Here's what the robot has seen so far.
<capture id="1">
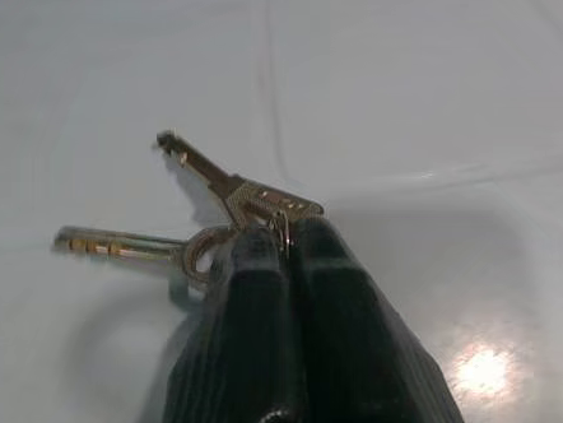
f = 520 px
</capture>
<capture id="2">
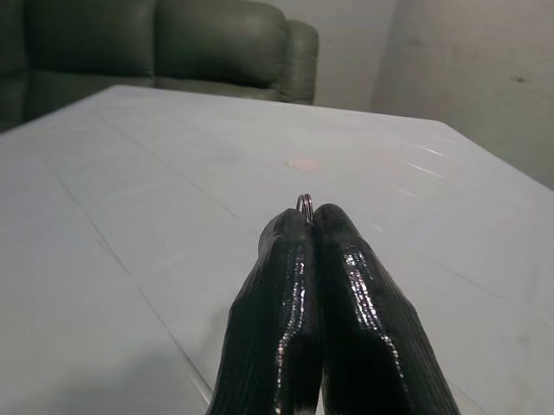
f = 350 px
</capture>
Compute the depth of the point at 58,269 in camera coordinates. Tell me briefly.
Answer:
9.7 inches.
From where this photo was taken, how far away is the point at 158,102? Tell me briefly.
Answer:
33.2 inches or so.
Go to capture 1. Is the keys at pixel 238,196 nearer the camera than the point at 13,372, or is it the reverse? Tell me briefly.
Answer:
The closer one is the point at 13,372.
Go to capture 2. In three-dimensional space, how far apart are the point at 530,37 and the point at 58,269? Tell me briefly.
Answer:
45.1 inches or so.
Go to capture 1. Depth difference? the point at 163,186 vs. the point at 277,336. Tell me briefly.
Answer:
Roughly 2.8 inches.
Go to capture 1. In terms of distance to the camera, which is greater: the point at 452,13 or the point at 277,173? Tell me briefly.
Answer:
The point at 452,13, it's more distant.
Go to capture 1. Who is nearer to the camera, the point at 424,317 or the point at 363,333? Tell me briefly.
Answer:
Closer: the point at 363,333
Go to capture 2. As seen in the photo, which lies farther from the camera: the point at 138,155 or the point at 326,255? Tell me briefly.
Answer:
I think the point at 138,155.
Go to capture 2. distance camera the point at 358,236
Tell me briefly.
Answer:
I'd estimate 3.1 inches.
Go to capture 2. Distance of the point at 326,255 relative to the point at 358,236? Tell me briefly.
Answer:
approx 0.4 inches
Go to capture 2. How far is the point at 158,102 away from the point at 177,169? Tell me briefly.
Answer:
Looks like 19.6 inches.
